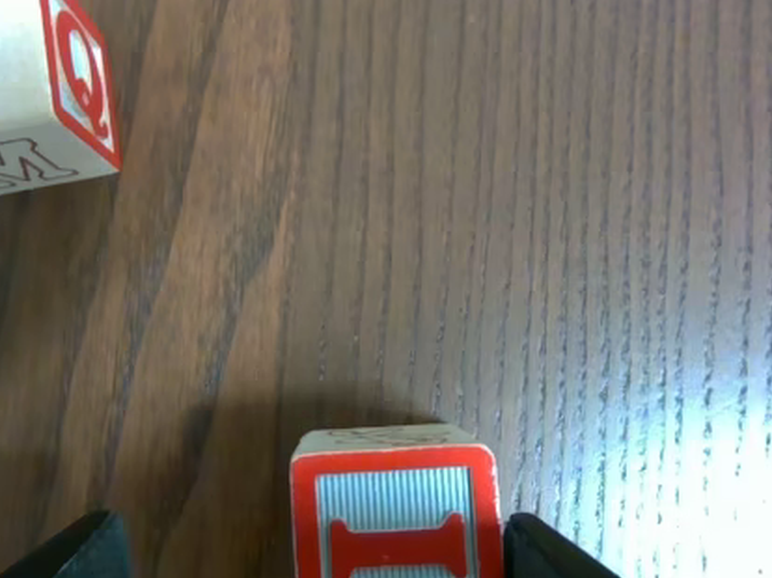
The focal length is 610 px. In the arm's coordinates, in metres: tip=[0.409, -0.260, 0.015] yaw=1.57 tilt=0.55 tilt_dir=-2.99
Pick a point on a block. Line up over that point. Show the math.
Block: at (399, 571)
Going straight down, the gripper lands at: (301, 542)
Offset right in the image ≈ 0.015 m
Offset up in the image ≈ -0.001 m
Image right, in the arm's axes = (cos(yaw), sin(yaw)) = (cos(1.57), sin(1.57)) = (0.001, 1.000)
Image up, in the arm's axes = (-sin(yaw), cos(yaw)) = (-1.000, 0.001)
Move = offset right * image right + offset up * image up = 0.015 * (0.001, 1.000) + (-0.001) * (-1.000, 0.001) = (0.001, 0.015) m
New position = tip + move = (0.409, -0.260) + (0.001, 0.015) = (0.410, -0.245) m
Length of the move = sqrt(0.001^2 + 0.015^2) = 0.015 m
Already lined up (within 0.02 m)? 0.015 < 0.02, so yes
